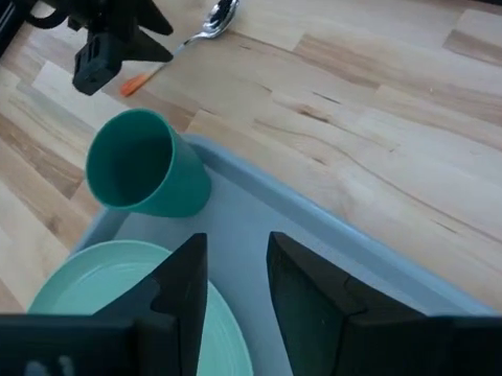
Which side of the cup is its far side from the gripper, left or right, as the camera sees it? left
Would someone who claims the cup lies right of the image centre be mistaken? yes
